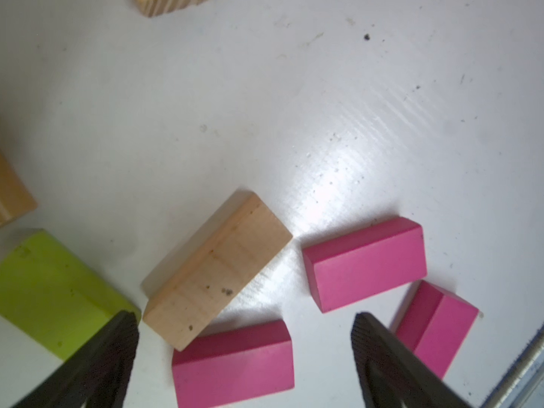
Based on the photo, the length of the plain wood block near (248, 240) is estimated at 2.9 inches.
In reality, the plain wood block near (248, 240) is 1.1 inches wide.
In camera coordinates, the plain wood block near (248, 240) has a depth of 4.4 inches.
